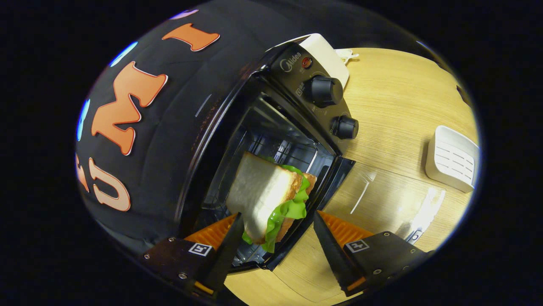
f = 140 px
1. So how far away from us is the open black toaster oven seen at 292,106 in this picture?
A) 2.5 inches
B) 3.7 inches
B)
2. Depth of the spot at pixel 267,71 from the viewer?
A) 3.9 inches
B) 2.5 inches
B)
3. Guess how far the spot at pixel 386,105 is from the lens.
A) 2.5 inches
B) 4.1 inches
C) 10.8 inches
D) 6.6 inches
D)
4. How big is the depth gap between the spot at pixel 360,118 and the spot at pixel 314,91?
A) 8.6 inches
B) 16.7 inches
C) 4.4 inches
C)
